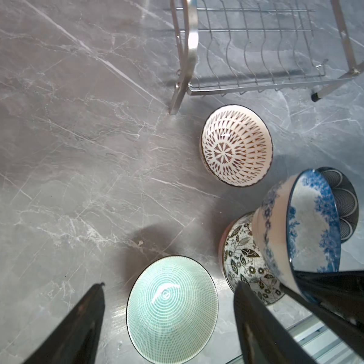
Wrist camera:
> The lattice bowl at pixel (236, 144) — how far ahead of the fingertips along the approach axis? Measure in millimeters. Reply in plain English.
Around 265 millimeters forward.
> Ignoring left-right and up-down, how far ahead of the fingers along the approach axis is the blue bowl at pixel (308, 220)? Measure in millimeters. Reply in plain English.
130 millimeters forward.
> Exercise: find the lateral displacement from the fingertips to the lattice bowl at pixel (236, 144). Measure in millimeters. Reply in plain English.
About 109 millimeters right.
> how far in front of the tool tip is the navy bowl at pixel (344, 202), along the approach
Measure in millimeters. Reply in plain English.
223 millimeters ahead.
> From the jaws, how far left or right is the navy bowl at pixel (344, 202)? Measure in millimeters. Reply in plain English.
288 millimeters right, roughly.
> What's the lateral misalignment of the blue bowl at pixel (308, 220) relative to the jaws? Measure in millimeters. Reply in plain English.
162 millimeters right or so.
